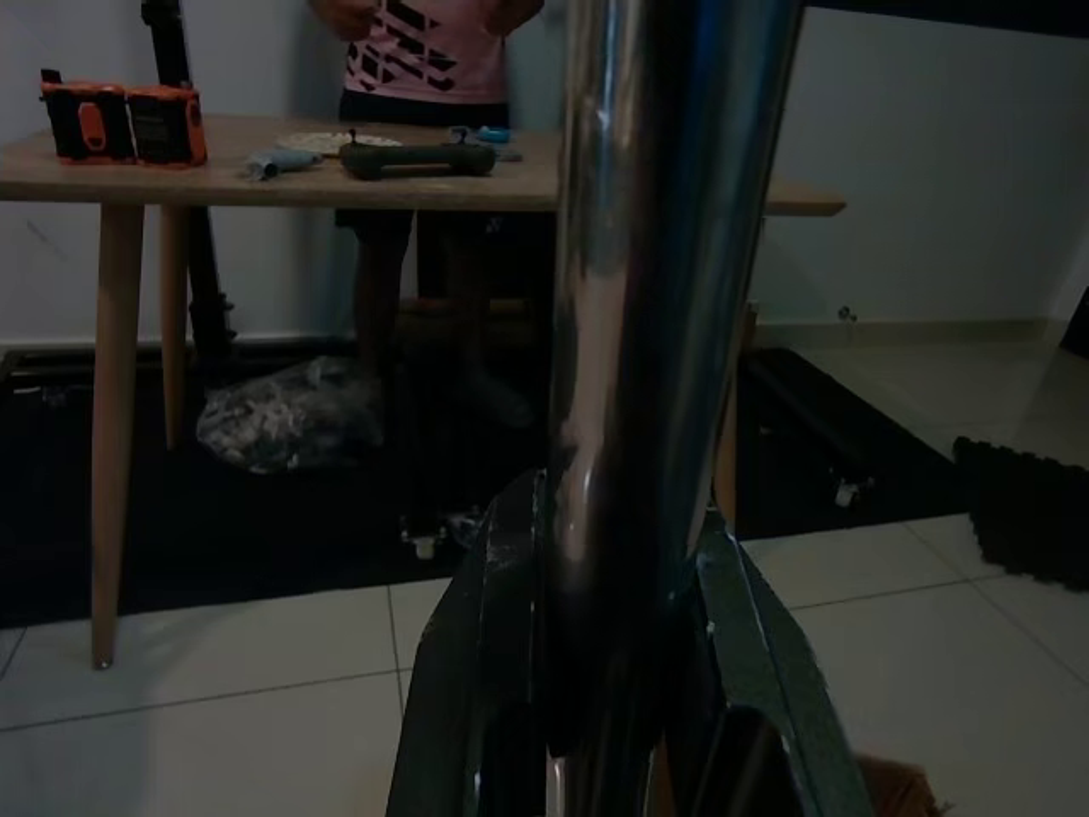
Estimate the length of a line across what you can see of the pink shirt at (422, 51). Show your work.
Physical size ~ 27.0 cm
Edge pixels: (349, 51), (502, 51)
Apparent size = 502 - 349 = 153 px
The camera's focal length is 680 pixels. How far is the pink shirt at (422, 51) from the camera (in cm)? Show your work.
Depth = focal length * physical size / apparent size = 680 * 27.0 / 153 = 120.0 cm
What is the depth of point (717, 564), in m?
0.07
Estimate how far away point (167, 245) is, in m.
1.07
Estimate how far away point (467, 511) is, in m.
1.13
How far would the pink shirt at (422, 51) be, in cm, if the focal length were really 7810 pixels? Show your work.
Depth = focal length * physical size / apparent size = 7810 * 27.0 / 153 = 1378.2 cm
